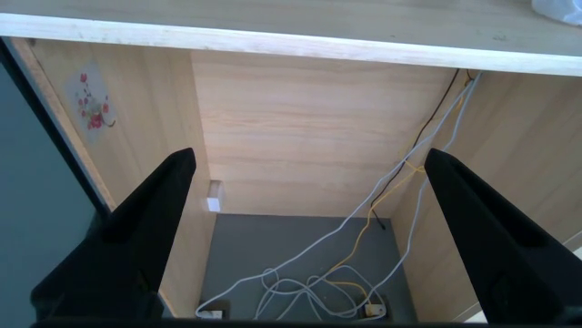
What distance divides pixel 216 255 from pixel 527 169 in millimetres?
945

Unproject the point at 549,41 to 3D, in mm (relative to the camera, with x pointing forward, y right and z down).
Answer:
(283, 238, -120)

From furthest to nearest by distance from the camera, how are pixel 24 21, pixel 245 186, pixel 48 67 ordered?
pixel 245 186, pixel 48 67, pixel 24 21

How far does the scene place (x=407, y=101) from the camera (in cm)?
86.2

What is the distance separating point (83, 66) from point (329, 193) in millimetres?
909

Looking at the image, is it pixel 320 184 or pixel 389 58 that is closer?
pixel 389 58

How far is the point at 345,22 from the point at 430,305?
97.0cm

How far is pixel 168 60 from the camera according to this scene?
0.605 meters

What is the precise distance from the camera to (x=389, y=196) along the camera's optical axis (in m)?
1.146

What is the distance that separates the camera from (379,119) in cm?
90.6

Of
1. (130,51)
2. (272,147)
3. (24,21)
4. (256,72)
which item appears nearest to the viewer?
(24,21)

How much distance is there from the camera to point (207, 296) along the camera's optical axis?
102.1 cm

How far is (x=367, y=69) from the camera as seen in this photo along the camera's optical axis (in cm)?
79.2

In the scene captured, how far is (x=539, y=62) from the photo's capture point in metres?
0.256

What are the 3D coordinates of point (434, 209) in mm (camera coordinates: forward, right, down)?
(966, 450, 119)

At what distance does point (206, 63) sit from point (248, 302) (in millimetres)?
758

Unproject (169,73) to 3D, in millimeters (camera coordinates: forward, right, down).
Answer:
(613, -247, -197)

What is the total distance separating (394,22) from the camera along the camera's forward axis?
0.934 ft

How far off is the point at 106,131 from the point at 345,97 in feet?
2.018

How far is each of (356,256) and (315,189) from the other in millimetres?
294

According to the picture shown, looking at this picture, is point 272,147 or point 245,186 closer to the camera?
point 272,147

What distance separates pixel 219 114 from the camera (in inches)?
34.28

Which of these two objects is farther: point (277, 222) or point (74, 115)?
point (277, 222)
